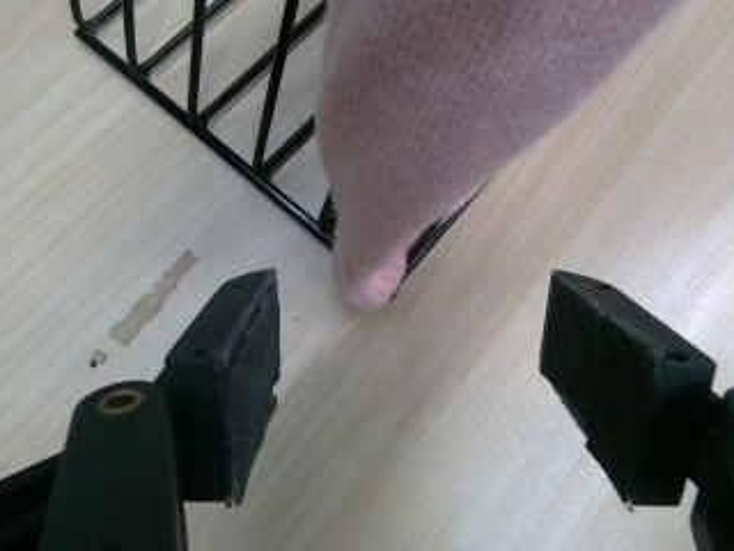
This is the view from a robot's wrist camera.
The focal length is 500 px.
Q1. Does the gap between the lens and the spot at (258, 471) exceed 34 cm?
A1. Nope

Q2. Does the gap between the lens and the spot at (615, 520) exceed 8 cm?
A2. Yep

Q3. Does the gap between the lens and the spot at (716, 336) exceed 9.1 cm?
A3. Yep

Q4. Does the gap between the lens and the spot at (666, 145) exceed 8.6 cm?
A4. Yep

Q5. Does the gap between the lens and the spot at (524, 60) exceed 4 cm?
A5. Yep

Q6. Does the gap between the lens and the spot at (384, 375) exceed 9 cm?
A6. Yep

